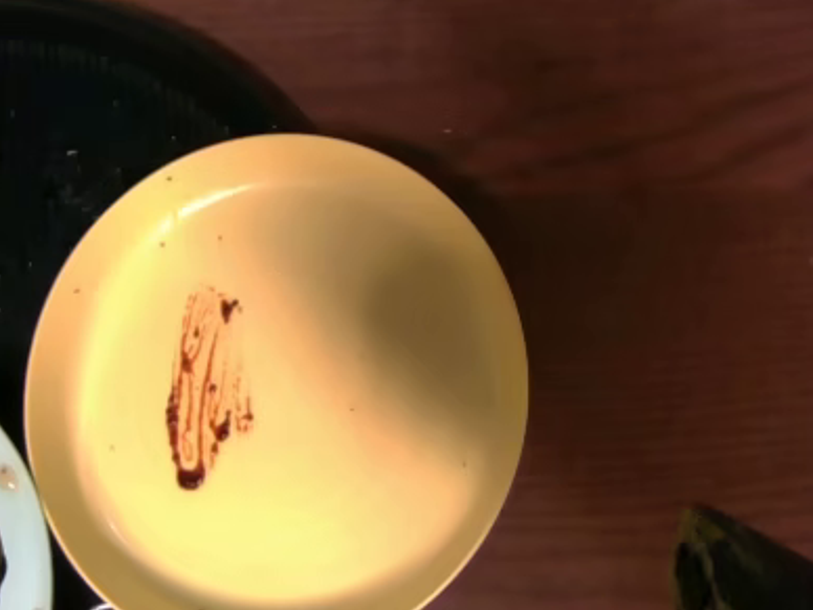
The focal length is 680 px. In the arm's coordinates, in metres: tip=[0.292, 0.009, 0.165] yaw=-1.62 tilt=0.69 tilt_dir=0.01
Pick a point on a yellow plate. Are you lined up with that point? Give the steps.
Yellow plate: at (279, 372)
Going straight down, the gripper lands at: (346, 522)
Gap right in the picture ~ -0.025 m
Gap up in the picture ~ 0.055 m
Picture right, in the arm's axes = (cos(yaw), sin(yaw)) = (cos(-1.62), sin(-1.62)) = (-0.049, -0.999)
Picture up, in the arm's axes = (-sin(yaw), cos(yaw)) = (0.999, -0.049)
Move = gap right * picture right + gap up * picture up = -0.025 * (-0.049, -0.999) + 0.055 * (0.999, -0.049) = (0.056, 0.022) m
New position = tip + move = (0.292, 0.009) + (0.056, 0.022) = (0.348, 0.031) m
Distance to move = sqrt(0.056**2 + 0.022**2) = 0.060 m
Lined up (within 0.02 m)? 0.060 >= 0.02, so no
